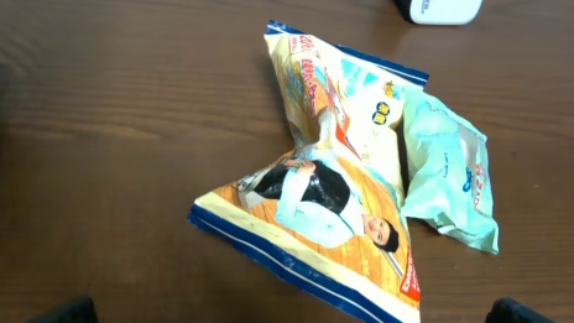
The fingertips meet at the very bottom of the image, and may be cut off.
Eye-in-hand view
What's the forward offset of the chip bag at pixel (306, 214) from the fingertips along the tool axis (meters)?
0.10 meters.
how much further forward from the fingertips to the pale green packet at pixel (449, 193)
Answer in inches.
6 inches.
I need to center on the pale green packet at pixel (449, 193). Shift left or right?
Right.
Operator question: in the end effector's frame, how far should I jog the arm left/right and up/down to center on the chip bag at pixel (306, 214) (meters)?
0.01 meters to the right, then 0.03 meters down.
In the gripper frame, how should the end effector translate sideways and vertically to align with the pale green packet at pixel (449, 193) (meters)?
0.10 meters to the right, then 0.04 meters down.
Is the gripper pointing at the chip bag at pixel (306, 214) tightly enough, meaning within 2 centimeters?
No.
